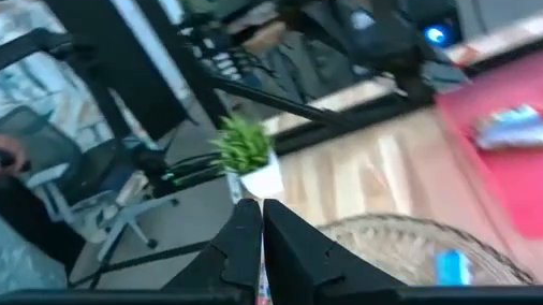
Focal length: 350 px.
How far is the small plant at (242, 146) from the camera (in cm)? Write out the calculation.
True span ≈ 10.1 cm
Edges: (214, 140), (268, 152)
Span in the image = sqrt((268 - 214)^2 + (152 - 140)^2) = 55 px
Distance = focal length * true span / span in the image = 350 * 10.1 / 55 = 64.3 cm
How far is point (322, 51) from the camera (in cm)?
276.3
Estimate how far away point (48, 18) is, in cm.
266.5
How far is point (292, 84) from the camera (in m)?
1.758
